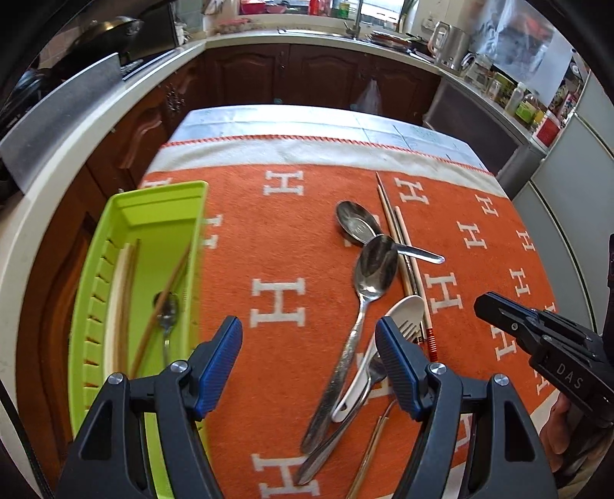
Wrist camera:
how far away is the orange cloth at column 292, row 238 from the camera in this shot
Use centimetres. ~23.4 cm.
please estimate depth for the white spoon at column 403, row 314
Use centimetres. ~17.8 cm.
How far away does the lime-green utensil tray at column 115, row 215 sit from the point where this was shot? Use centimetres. ~18.9 cm.
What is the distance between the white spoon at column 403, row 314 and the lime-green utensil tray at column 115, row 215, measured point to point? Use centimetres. ~29.9 cm.
